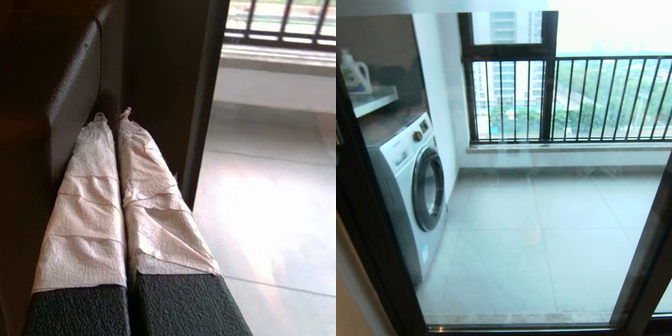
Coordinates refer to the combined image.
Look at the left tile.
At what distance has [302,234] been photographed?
5.091 feet

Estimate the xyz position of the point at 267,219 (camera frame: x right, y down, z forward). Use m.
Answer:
(0.312, 0.168, 1.587)

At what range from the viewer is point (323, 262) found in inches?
58.02

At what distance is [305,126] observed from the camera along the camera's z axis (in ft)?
6.299

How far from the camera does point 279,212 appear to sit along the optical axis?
161.6 centimetres

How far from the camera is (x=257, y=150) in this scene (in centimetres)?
184.7

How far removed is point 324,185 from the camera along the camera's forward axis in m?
1.742

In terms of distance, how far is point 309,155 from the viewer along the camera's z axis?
6.050 feet

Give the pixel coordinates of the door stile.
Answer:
(167, 42)

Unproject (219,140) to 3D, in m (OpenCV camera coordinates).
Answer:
(0.189, -0.112, 1.865)

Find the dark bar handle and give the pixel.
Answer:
[58, 105]

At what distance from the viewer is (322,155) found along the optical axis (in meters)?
1.848
